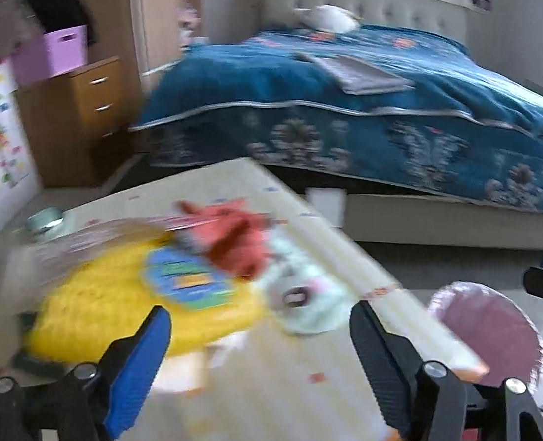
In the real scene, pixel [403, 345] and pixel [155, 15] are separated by 191 cm, point to point.
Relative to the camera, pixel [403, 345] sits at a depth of 8 cm.
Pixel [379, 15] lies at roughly 193 cm from the camera.
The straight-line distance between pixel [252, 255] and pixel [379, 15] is 254 cm.
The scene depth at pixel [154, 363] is 9 cm.
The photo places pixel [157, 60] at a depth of 150 cm.
